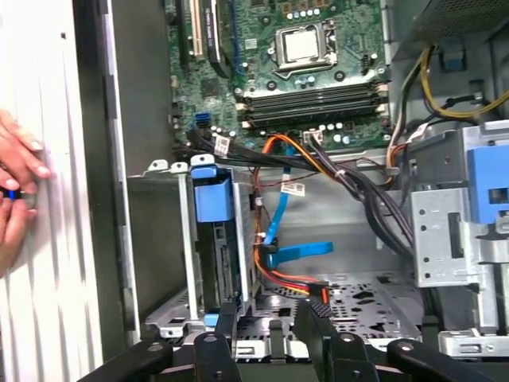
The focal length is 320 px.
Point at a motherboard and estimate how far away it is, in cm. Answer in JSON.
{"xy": [262, 68], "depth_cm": 36.2}
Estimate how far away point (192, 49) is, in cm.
36.9
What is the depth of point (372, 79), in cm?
33.2
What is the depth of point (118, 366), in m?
0.10
